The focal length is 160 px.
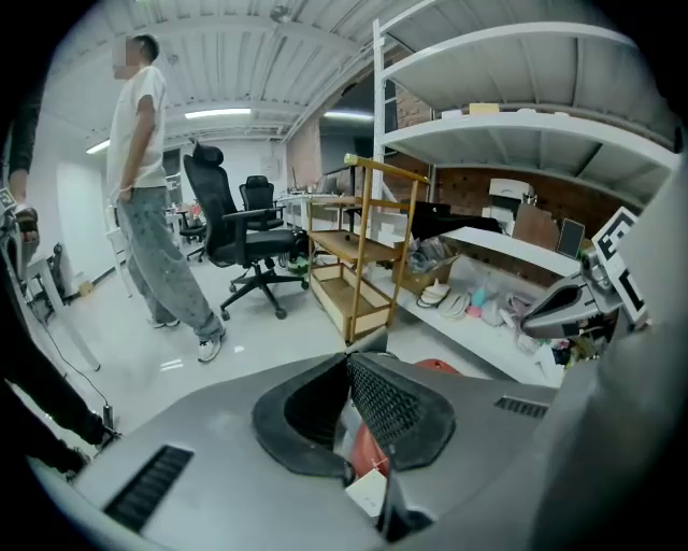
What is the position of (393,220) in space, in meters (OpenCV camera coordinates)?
(0.232, -0.287, 0.793)

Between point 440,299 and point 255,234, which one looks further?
point 255,234

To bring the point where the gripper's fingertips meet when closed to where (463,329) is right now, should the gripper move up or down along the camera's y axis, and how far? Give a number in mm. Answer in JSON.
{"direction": "down", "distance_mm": 190}

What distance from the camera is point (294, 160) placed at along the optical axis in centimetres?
362.2

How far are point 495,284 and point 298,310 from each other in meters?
1.355

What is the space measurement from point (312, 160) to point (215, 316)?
328.0cm

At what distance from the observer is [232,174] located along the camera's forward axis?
3390 millimetres

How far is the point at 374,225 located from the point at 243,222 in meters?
0.710

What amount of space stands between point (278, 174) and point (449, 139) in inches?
196.11

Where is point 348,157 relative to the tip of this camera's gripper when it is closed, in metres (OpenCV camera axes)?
(-0.007, -0.399, 0.304)

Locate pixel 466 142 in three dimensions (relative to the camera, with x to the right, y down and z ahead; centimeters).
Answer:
(53.3, -60.6, 51.6)

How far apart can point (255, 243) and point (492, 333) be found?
50.40 inches

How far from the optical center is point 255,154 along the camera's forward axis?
353.5cm

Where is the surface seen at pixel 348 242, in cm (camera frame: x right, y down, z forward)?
(0.2, -18.1, 87.1)

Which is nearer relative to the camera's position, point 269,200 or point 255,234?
point 255,234

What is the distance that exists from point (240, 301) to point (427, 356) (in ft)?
4.212

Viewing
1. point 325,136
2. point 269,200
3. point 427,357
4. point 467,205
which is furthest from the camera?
point 269,200

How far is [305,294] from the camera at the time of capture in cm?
122.0

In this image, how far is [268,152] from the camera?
3700mm

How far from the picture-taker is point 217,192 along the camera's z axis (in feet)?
2.765

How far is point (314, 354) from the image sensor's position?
737 mm

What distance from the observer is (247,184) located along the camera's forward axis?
196.5 centimetres

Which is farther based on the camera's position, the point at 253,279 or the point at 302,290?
the point at 302,290

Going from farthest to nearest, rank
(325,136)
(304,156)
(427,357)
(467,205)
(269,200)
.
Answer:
(304,156) > (269,200) > (325,136) > (467,205) > (427,357)

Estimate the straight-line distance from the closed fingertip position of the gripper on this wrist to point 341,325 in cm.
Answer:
70.2

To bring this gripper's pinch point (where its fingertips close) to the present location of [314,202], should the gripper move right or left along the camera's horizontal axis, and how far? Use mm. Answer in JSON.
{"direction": "left", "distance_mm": 208}

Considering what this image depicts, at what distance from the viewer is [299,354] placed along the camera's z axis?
28.76 inches
